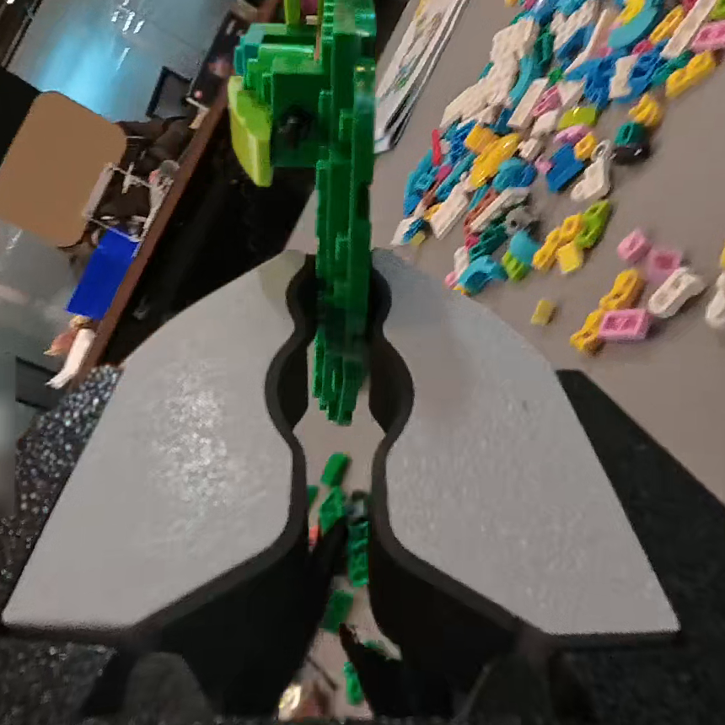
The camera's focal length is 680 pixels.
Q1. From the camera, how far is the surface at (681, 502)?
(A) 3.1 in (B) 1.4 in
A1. A

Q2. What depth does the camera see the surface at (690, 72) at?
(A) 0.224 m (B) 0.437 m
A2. A

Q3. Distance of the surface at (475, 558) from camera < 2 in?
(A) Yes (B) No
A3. B

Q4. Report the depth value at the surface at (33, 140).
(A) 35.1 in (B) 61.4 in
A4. B

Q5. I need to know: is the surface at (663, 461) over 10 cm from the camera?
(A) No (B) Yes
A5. A

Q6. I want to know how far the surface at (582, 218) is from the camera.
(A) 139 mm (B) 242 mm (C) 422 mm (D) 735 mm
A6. B

